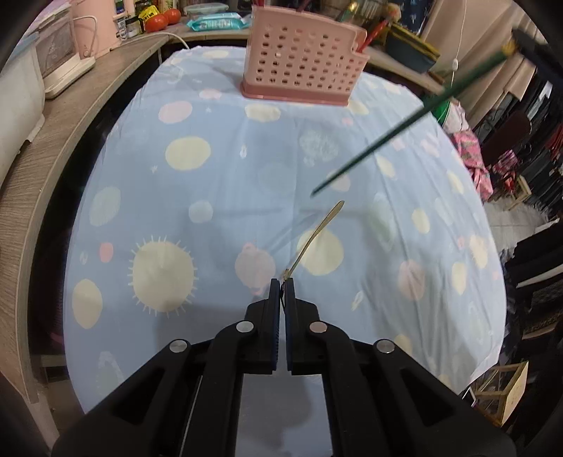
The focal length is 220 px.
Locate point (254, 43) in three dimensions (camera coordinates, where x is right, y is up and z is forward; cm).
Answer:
(-3.6, 23.8, 20.2)

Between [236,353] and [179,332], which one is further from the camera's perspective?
[179,332]

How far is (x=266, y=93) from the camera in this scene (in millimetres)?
276

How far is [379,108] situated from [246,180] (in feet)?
1.052

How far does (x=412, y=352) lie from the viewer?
0.170 metres

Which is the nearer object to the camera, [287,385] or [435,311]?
[287,385]

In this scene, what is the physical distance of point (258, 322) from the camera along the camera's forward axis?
0.276 feet

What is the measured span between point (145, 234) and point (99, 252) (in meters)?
0.056

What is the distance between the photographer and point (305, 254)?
195mm

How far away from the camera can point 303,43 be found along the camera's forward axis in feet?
0.676

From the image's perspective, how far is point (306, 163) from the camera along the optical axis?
0.240 m

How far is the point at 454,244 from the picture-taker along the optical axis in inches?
9.52

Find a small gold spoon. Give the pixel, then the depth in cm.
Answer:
(315, 237), 20.5 cm

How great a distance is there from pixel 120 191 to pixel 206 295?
0.146 metres

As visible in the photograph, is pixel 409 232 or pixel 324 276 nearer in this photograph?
pixel 324 276

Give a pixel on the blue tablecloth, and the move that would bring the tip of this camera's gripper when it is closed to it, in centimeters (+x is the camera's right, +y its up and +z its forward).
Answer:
[217,182], offset (-6.4, 8.0, 7.7)

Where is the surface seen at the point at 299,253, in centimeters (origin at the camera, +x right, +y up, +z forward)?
(1.6, -2.3, 19.5)

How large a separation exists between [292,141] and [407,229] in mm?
177

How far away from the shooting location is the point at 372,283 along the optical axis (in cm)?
19.5
